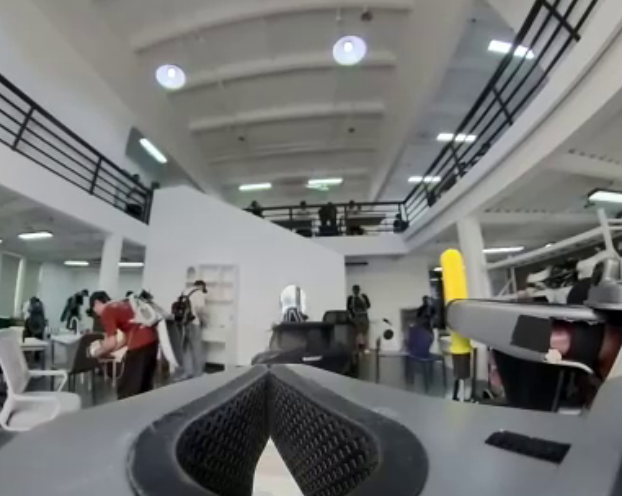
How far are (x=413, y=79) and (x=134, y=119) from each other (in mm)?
5670

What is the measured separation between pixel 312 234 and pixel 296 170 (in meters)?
3.14

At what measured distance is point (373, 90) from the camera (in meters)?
5.42

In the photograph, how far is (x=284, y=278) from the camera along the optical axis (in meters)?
4.12

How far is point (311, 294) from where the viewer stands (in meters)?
4.10

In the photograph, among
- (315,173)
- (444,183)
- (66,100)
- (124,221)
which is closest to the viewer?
(66,100)

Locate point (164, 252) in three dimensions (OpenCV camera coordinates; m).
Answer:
(-2.720, 0.081, 4.077)

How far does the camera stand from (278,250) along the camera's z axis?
13.820 ft

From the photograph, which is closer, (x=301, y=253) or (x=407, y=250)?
(x=301, y=253)

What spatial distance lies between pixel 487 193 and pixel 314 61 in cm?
407.5

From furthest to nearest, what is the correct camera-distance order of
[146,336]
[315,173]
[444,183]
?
1. [315,173]
2. [444,183]
3. [146,336]

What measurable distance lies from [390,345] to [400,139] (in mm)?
4500

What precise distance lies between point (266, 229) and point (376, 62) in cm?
429.6

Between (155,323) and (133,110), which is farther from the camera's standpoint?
(133,110)

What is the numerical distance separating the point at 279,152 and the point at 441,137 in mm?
4706

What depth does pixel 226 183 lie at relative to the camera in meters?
8.28

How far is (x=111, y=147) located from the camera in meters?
3.45

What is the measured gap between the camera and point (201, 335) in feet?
10.97

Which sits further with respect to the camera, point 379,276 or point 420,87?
point 379,276

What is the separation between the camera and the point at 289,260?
13.751 ft

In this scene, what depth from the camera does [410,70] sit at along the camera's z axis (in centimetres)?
429.7

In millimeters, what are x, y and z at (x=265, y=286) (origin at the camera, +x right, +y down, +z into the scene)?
(-754, 649, 4059)

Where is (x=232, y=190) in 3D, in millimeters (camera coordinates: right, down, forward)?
(-2787, -2123, 8468)
